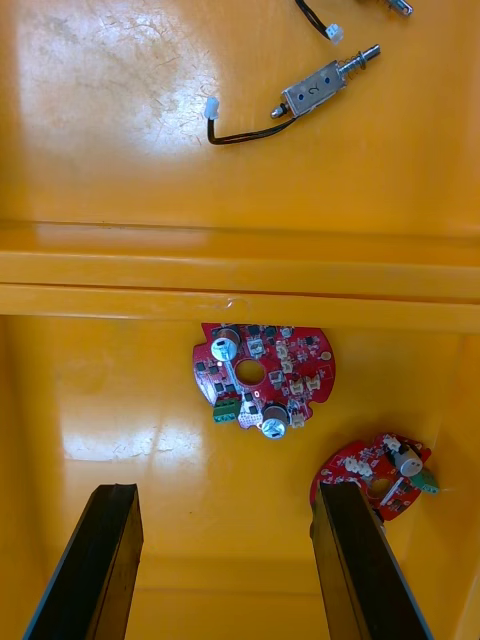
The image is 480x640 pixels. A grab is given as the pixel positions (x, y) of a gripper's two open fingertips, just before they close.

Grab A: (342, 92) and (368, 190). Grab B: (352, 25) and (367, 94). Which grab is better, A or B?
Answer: B

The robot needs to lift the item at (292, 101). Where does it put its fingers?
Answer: [[305, 54], [338, 119]]

